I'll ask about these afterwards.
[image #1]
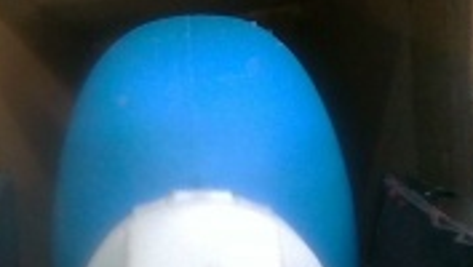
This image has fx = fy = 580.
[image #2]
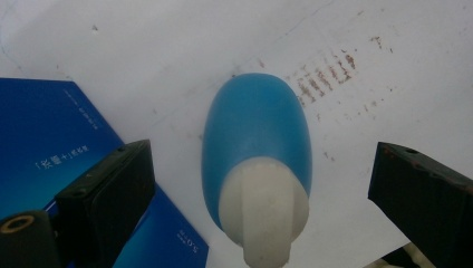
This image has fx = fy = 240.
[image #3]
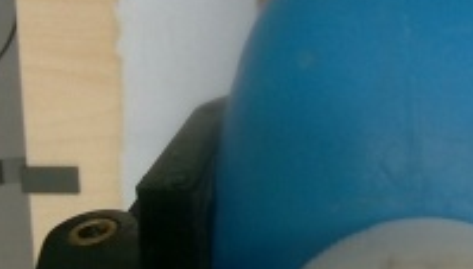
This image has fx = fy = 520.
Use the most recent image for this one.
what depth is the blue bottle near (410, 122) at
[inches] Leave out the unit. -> 2.7
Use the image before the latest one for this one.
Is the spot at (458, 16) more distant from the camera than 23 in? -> No.
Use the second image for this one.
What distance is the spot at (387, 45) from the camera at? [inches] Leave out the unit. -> 9.8
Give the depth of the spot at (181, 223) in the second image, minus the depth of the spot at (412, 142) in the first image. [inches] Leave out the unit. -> 5.6
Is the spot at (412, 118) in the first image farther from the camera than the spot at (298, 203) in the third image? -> Yes.
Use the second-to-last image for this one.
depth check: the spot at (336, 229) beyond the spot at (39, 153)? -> Yes.
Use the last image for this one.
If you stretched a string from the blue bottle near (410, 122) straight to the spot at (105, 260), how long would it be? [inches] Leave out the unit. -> 1.7
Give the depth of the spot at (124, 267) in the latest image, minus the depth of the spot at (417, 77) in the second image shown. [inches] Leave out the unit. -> -7.5
